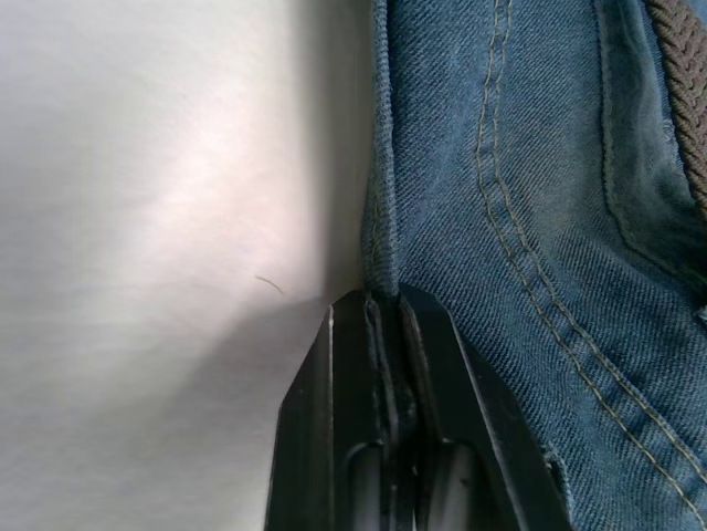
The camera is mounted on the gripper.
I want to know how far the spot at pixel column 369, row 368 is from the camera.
about 6.3 cm

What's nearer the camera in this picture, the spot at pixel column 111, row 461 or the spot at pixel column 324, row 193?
the spot at pixel column 111, row 461

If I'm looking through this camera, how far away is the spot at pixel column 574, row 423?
about 9.3 cm

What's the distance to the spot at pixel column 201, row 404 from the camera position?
about 7.8 cm

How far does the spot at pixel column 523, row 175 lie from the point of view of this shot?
about 11.4 cm

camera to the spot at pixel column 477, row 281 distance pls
about 10.0 cm

